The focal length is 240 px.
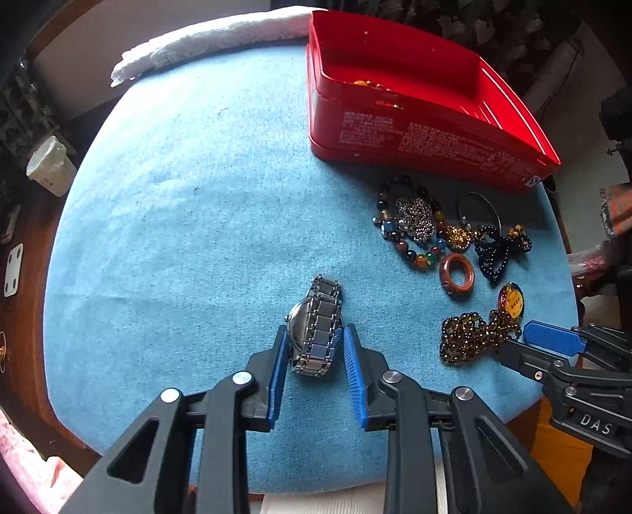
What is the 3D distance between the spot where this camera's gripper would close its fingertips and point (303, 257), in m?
0.045

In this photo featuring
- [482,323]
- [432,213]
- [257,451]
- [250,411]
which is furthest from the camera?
[432,213]

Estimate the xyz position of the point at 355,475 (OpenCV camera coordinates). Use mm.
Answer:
(24, 126, 106)

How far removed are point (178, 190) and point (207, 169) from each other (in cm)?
2.6

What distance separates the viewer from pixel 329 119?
0.428 feet

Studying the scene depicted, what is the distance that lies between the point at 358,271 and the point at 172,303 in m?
0.116

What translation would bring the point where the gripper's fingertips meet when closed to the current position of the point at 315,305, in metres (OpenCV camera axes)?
(0.000, -0.016, -0.012)

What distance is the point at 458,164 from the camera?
159 mm

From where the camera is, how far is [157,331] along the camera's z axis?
0.122 m

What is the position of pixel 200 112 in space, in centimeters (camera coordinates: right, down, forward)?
(-11.0, -14.9, 17.6)

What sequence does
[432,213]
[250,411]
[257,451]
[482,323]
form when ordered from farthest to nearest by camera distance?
[432,213] → [482,323] → [257,451] → [250,411]

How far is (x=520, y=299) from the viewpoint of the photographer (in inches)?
5.68

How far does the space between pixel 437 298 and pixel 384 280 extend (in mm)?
40

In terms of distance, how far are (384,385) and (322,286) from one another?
67 millimetres

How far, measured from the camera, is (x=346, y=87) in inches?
4.16

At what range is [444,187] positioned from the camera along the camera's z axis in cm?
17.3

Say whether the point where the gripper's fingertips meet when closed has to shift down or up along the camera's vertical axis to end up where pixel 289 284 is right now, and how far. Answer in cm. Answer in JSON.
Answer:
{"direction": "up", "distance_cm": 2.6}

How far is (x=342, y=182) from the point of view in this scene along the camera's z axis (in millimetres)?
163

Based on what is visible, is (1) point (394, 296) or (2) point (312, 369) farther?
(1) point (394, 296)

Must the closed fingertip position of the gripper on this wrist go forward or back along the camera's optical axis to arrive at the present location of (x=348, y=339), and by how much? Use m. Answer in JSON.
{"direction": "back", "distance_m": 0.021}

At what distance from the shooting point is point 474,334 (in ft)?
0.419

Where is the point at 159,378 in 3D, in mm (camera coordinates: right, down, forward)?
(-95, 67, 114)

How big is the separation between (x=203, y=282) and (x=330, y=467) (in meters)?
0.136

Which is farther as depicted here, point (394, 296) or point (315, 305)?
point (394, 296)

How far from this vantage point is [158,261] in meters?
0.135

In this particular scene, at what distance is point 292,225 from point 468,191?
158 mm

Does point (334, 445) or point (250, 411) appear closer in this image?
point (250, 411)
